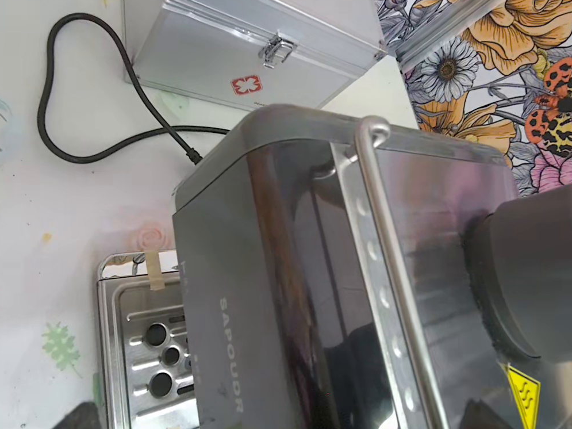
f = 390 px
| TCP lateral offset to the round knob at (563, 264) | right 11 centimeters |
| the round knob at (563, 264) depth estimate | 15 centimeters |
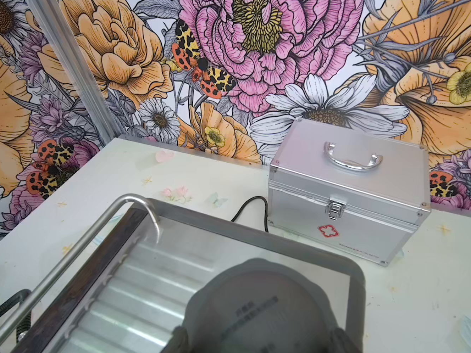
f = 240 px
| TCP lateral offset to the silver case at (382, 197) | right 19 centimeters |
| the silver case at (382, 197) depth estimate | 37 centimeters |
